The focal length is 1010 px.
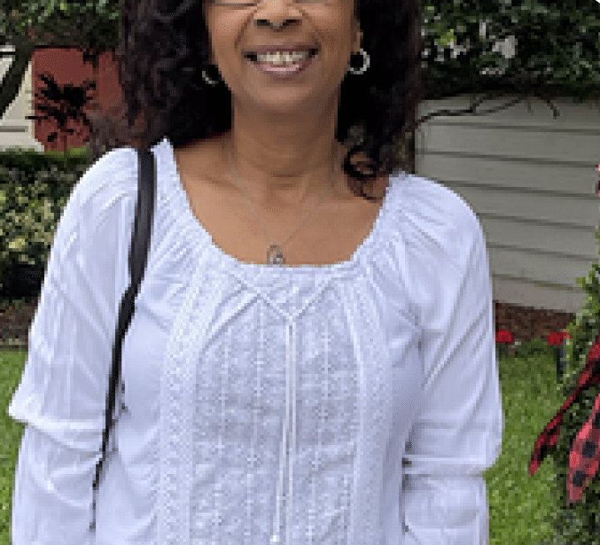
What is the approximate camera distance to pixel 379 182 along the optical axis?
194cm

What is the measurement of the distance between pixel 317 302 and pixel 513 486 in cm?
193

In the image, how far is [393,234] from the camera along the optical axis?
1831mm

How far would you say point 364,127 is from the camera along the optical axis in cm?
203

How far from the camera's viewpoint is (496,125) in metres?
3.18

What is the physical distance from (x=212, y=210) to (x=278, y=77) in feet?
0.90

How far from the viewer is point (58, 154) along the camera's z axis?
3.10 meters

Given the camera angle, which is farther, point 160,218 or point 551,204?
point 551,204

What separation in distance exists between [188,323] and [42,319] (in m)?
0.26

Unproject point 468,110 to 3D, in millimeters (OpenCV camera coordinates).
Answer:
(535, -515, 3179)

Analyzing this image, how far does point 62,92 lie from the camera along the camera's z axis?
9.92 ft

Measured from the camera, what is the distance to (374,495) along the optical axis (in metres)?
1.77

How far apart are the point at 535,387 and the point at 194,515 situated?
1877 mm

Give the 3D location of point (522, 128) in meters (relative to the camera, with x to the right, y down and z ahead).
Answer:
(0.71, -0.46, 3.19)

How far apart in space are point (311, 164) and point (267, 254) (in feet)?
0.69

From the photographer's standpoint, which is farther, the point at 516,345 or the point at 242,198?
the point at 516,345

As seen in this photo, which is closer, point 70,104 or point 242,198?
point 242,198

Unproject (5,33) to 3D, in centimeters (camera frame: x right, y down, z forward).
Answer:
(-88, -72, 296)

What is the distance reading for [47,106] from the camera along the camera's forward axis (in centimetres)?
304

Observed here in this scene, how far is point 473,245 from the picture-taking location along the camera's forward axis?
1855 millimetres

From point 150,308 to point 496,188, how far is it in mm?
1773
